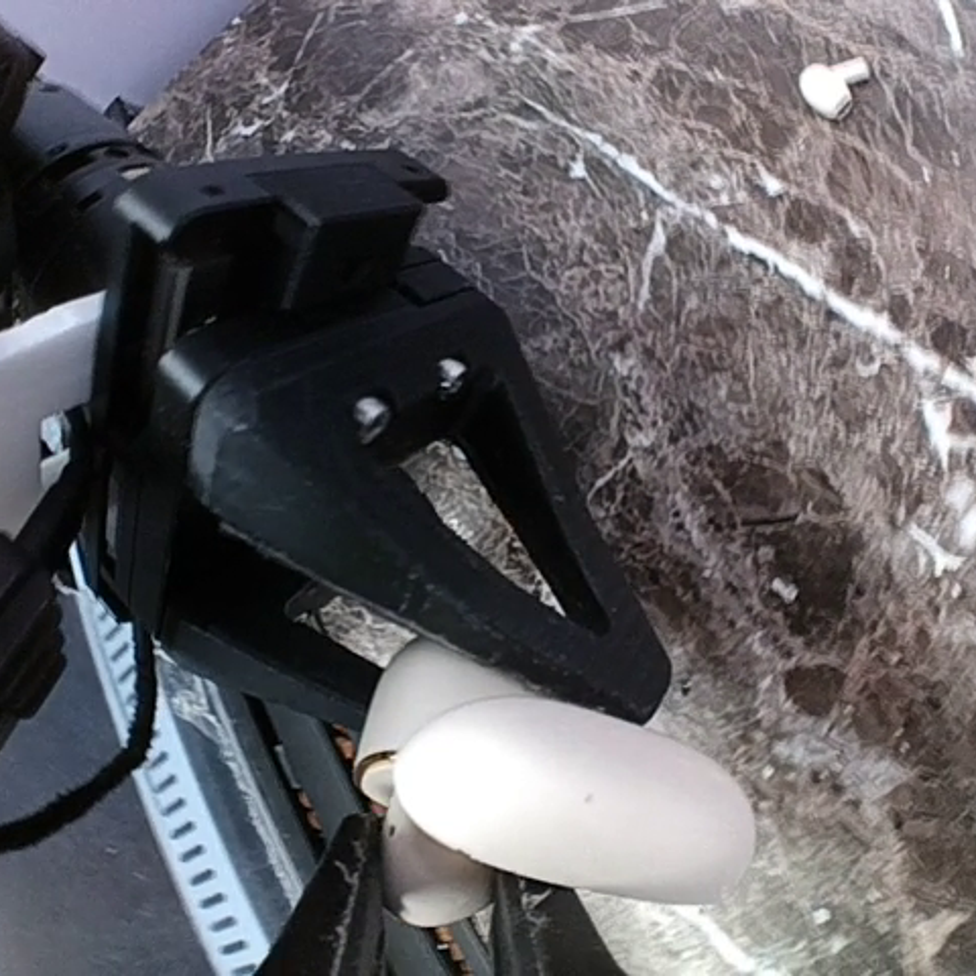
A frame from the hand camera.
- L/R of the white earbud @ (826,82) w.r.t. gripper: right
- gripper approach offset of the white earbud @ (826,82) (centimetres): 16.4
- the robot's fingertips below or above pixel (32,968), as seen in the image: above
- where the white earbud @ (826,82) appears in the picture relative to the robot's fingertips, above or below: above
